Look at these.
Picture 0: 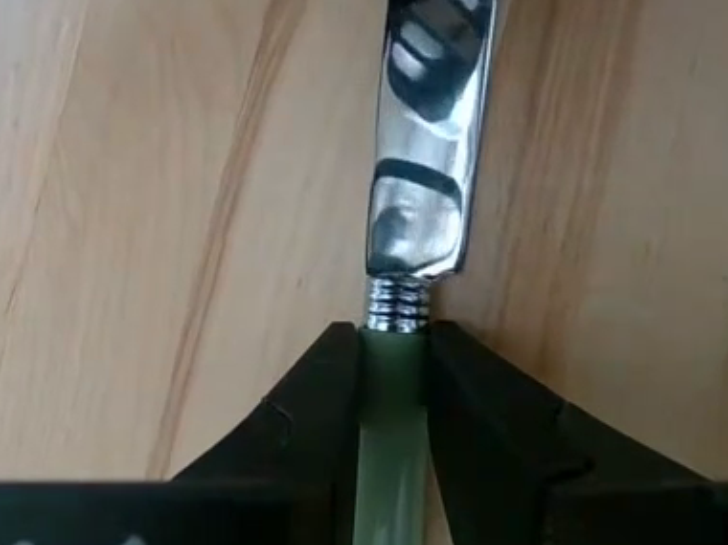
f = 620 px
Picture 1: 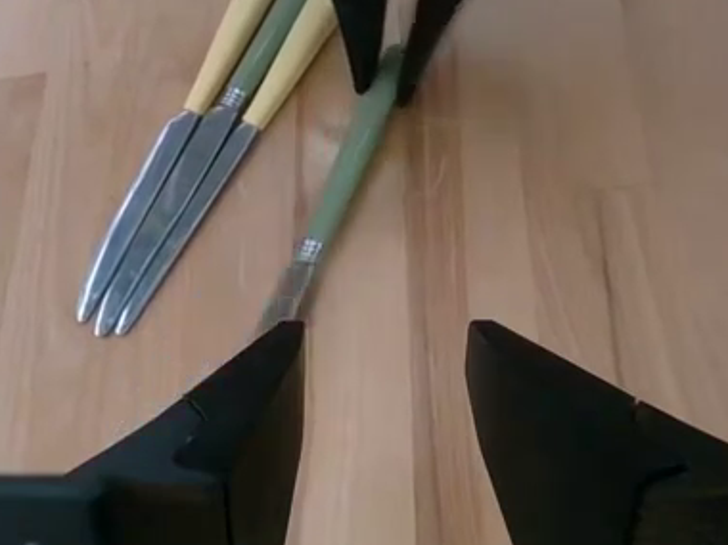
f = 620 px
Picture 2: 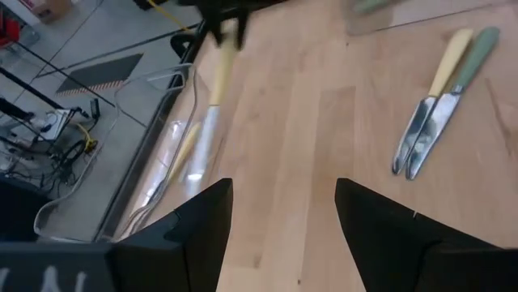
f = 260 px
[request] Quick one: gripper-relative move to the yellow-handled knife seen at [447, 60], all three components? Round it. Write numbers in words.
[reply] twenty-two centimetres to the right, five centimetres up, twenty-four centimetres forward
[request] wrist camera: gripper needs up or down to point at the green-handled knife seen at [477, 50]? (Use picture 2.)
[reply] up
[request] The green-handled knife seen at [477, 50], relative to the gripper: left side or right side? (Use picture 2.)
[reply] right
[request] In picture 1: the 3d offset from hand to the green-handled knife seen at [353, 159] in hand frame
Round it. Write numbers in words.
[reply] zero centimetres to the left, zero centimetres up, seventeen centimetres forward
